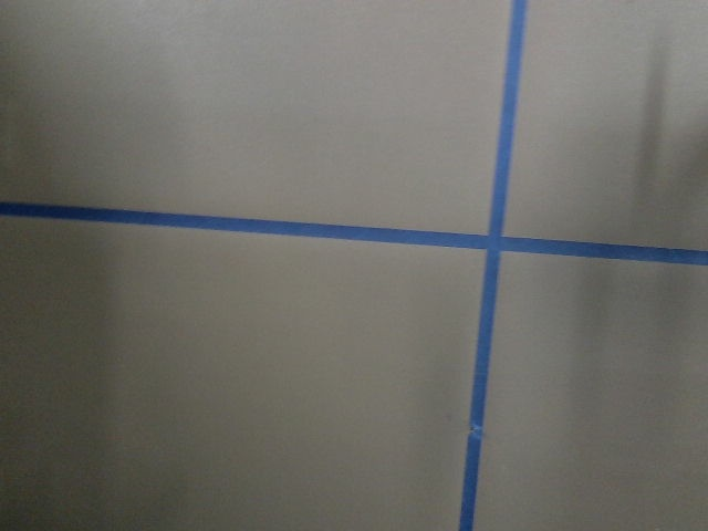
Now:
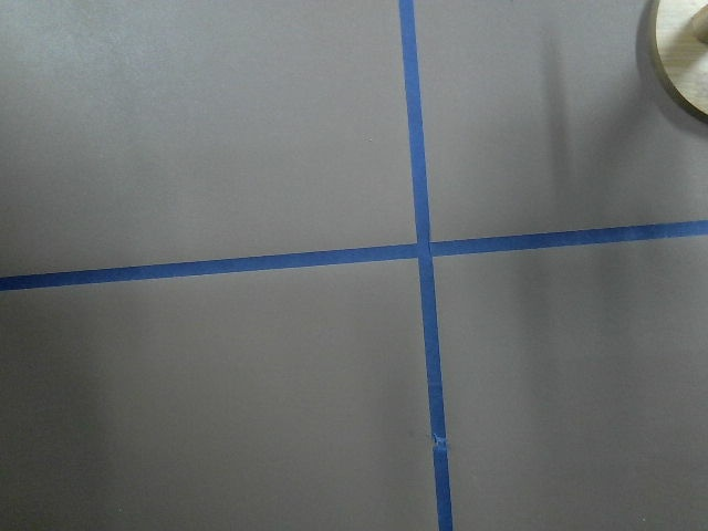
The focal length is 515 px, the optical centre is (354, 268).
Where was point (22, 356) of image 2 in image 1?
[80, 287]
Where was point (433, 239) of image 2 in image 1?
[504, 233]
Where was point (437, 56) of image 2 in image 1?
[541, 48]
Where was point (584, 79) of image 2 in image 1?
[686, 95]
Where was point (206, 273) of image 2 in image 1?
[273, 233]
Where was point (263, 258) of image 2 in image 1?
[332, 226]
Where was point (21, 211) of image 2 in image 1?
[94, 142]
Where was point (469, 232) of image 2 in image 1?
[542, 232]
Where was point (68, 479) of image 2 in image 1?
[111, 410]
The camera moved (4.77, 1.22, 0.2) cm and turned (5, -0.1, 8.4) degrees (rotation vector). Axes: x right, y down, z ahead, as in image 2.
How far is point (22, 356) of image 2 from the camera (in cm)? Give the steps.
Match in image 1: (80, 287)
Lens distortion: small
With the camera's turn undone = (80, 287) rotated by (-5, 0.1, -8.4) degrees = (87, 372)
Shift in x = 87 − 22 = 65 px
Pixels from centre = 87 − 354 = -267 px
Depth = (focal length × move right − pixels from centre × move ahead) ÷ shift = (515 × 4.77 − (-267) × 0.2) ÷ 65 = (2456.55 − (-53.4)) ÷ 65 = 2509.95 ÷ 65 = 38.6 cm
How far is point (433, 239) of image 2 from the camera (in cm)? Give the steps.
Match in image 1: (504, 233)
Lens distortion: small
With the camera's turn undone = (504, 233) rotated by (-5, 0.1, -8.4) degrees = (501, 256)
Shift in x = 501 − 433 = 68 px
Pixels from centre = 501 − 354 = 147 px
Depth = (focal length × move right − pixels from centre × move ahead) ÷ shift = (515 × 4.77 − 147 × 0.2) ÷ 68 = (2456.55 − 29.4) ÷ 68 = 2427.15 ÷ 68 = 35.7 cm
